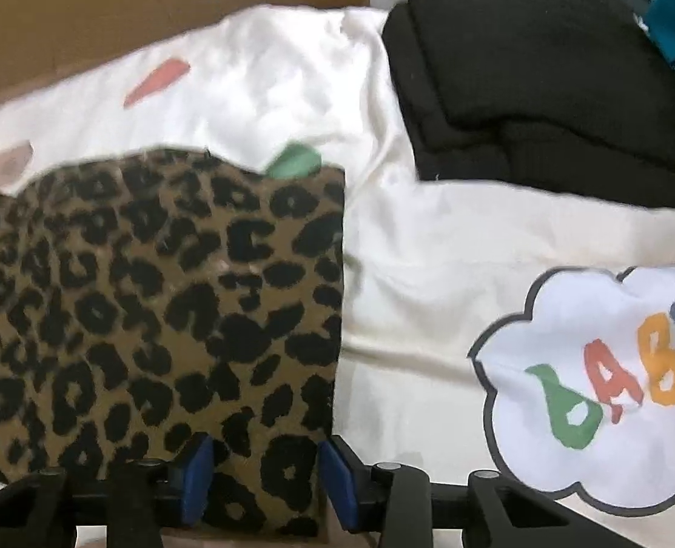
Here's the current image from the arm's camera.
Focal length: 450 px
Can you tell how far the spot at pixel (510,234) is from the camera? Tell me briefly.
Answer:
9.2 in from the camera.
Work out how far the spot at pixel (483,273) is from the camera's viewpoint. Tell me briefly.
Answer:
Approximately 8.4 in.
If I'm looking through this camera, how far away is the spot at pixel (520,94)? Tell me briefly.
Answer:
9.7 in or so.
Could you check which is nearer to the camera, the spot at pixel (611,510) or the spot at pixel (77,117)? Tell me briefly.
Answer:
The spot at pixel (611,510).
